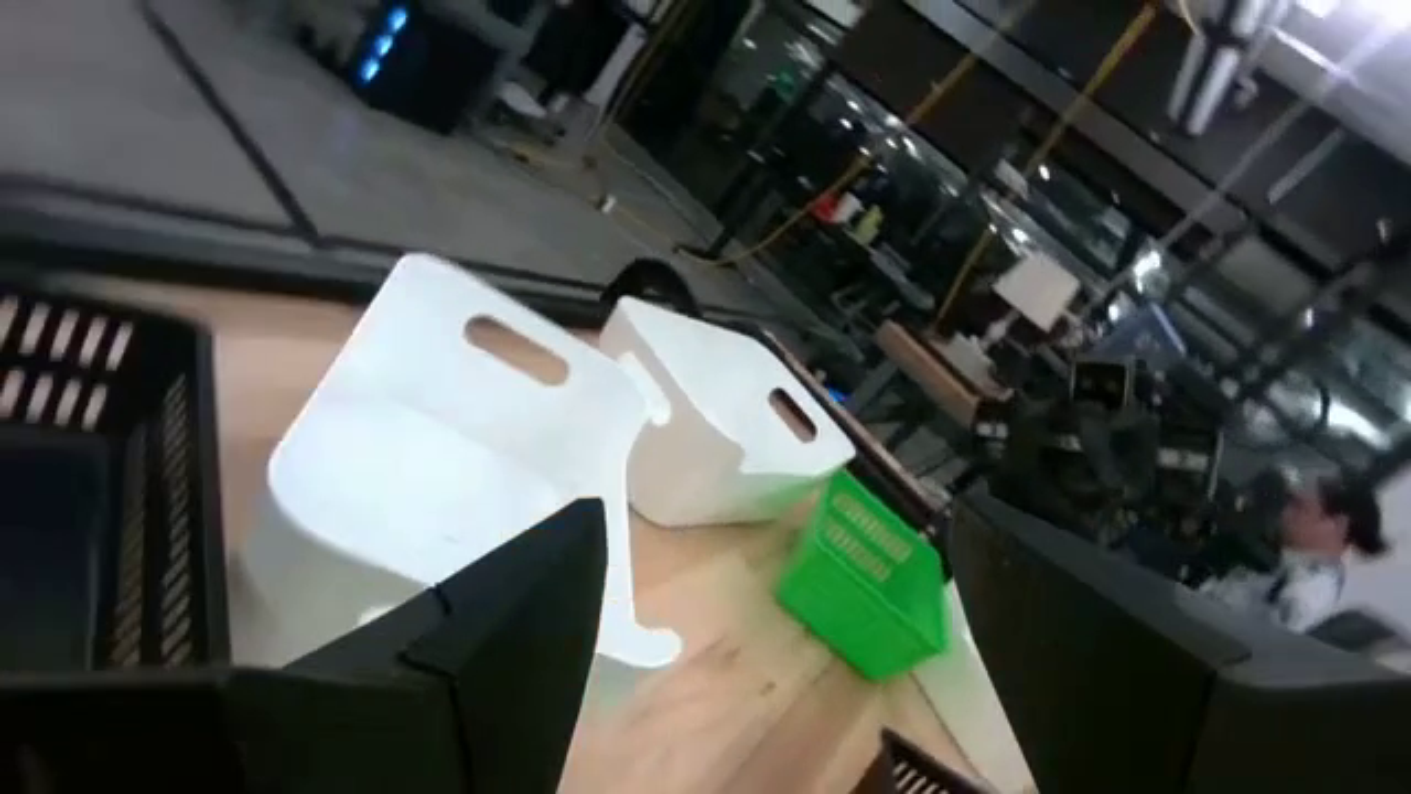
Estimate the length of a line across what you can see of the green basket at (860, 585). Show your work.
Actual span ≈ 11.6 cm
Opposite edges: (805, 532), (942, 647)
Span in the image = √((942 - 805)² + (647 - 532)²) = 179 px
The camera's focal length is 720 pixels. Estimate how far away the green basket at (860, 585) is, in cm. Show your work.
Distance = focal length × actual span / span in the image = 720 × 11.6 / 179 = 46.7 cm
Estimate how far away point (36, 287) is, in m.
0.218
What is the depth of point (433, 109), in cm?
318.2
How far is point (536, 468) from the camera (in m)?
0.397
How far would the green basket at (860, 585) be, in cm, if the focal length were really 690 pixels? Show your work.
Distance = focal length × actual span / span in the image = 690 × 11.6 / 179 = 44.7 cm
